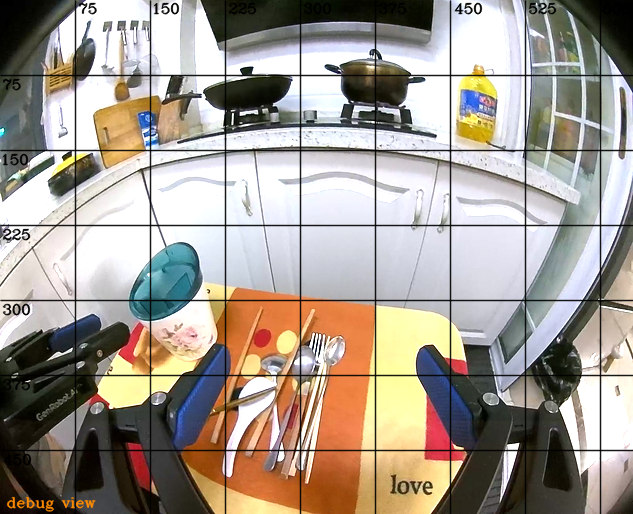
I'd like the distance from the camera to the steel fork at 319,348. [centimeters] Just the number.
34.5
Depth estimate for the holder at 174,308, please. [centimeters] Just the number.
26.0
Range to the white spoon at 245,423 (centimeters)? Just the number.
25.3
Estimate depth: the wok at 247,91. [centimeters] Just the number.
58.1
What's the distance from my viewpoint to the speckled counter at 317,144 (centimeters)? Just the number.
48.2
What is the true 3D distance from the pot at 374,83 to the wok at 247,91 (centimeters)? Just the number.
39.4
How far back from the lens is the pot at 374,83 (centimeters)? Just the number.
53.3
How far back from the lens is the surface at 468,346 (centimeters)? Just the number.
93.0
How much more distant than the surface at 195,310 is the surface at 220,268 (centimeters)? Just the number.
55.3
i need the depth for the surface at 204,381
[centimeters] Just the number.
8.2
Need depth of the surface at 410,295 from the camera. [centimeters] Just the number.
74.0
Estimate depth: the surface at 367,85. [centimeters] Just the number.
54.1
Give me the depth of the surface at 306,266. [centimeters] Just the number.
75.1
